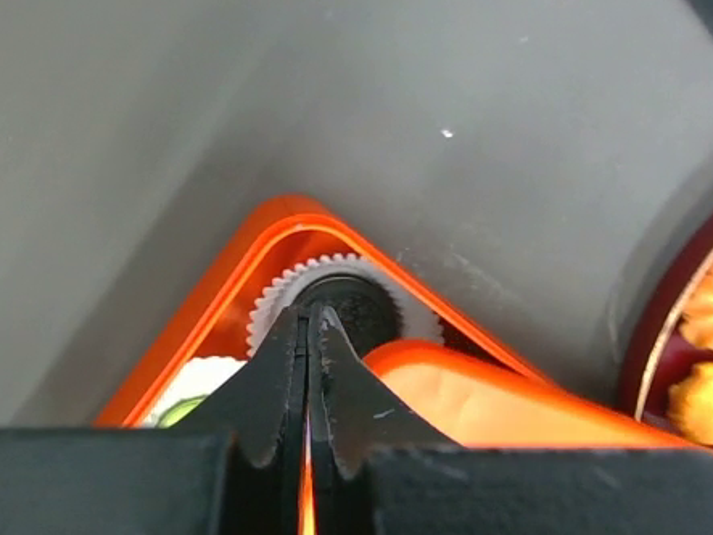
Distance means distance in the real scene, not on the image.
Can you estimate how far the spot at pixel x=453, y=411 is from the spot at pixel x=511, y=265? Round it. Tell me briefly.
10 centimetres

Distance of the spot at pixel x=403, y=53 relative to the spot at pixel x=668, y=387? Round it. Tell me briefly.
Approximately 20 centimetres.

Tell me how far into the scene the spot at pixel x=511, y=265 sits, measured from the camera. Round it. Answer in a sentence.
The camera is 28 centimetres from the spot at pixel x=511, y=265.

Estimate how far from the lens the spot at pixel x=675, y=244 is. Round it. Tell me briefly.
Roughly 30 centimetres from the viewpoint.

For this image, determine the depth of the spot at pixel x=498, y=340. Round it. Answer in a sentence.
It's 29 centimetres away.

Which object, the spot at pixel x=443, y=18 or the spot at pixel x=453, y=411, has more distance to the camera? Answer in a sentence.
That's the spot at pixel x=443, y=18.

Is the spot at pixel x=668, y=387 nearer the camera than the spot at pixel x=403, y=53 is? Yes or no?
no

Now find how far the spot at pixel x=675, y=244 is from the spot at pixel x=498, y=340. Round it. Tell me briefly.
Just about 9 centimetres.

